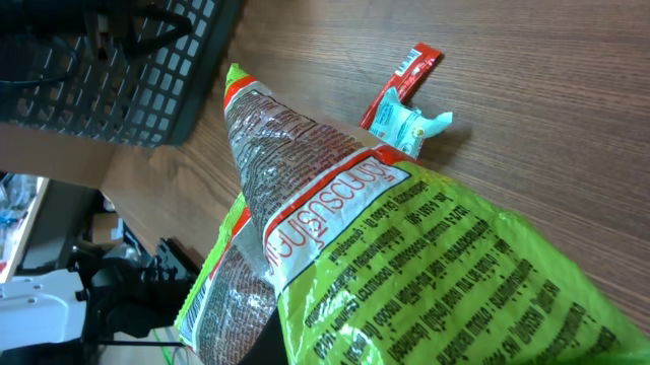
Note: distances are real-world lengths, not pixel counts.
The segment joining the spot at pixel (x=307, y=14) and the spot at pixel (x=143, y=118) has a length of 31.5 cm.
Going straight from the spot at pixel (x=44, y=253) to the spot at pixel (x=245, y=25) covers 212.9 cm.
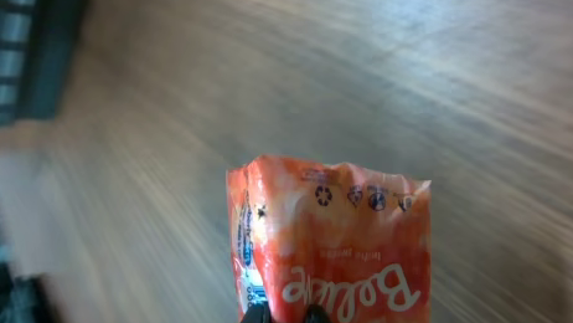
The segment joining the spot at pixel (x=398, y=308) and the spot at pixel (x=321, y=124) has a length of 11.3 cm.
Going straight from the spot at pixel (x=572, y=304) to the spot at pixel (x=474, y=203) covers 4.3 cm.
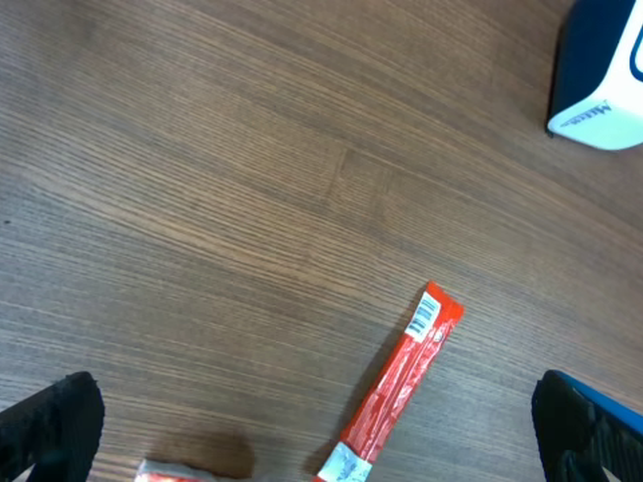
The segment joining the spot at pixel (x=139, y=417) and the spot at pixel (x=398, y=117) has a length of 25.1 cm.
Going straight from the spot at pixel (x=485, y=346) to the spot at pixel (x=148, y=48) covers 30.3 cm.
